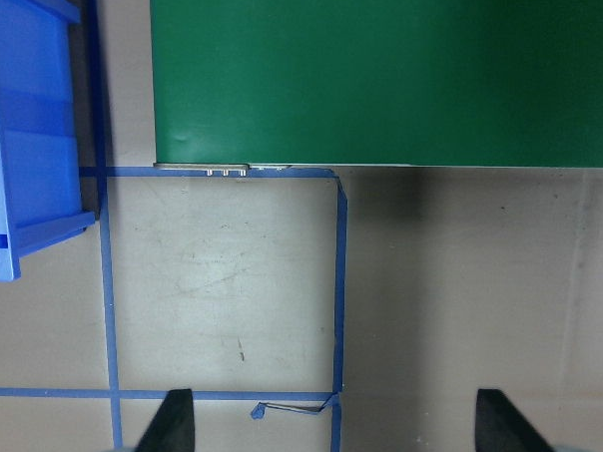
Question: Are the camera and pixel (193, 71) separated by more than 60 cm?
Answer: Nope

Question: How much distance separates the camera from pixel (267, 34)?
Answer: About 37.3 cm

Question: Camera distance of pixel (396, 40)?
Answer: About 37.3 cm

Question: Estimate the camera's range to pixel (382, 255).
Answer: About 47.0 cm

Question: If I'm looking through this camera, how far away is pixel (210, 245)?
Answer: About 47.1 cm

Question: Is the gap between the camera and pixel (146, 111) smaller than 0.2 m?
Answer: Nope

